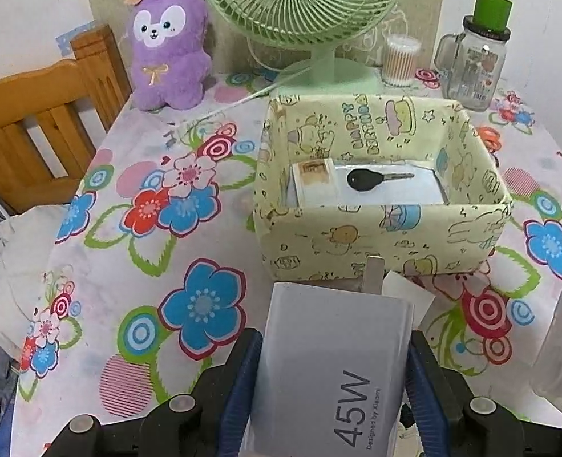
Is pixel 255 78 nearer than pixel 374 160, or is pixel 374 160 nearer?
pixel 374 160

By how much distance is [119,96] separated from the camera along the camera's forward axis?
22.23 inches

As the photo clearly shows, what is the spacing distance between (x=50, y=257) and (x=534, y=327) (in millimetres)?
537

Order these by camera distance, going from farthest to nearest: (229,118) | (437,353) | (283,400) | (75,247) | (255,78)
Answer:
(255,78), (229,118), (75,247), (437,353), (283,400)

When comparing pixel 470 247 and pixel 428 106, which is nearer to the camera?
pixel 470 247

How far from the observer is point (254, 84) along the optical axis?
54.2 cm

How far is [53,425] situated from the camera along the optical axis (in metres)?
0.242

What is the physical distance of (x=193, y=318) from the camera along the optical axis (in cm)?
30.2

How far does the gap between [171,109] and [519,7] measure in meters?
0.638

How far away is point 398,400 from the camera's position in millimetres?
90

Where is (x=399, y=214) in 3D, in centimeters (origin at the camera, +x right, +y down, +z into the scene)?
(8.0, -1.0, 22.8)

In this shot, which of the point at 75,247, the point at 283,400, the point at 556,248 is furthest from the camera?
the point at 75,247

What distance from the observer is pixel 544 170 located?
0.377 metres

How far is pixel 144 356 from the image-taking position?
28.3 cm

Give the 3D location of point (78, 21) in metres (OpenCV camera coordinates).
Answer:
(-0.379, -0.372, 0.473)

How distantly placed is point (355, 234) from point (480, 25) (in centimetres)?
38.2

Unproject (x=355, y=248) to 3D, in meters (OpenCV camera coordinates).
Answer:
(0.056, 0.015, 0.262)

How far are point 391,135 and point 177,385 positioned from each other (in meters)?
0.318

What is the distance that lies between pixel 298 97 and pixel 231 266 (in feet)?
0.575

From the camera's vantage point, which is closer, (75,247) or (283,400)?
(283,400)

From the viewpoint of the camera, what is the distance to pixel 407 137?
0.348m

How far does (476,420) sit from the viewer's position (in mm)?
61

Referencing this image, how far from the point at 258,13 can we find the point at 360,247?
10.57 inches
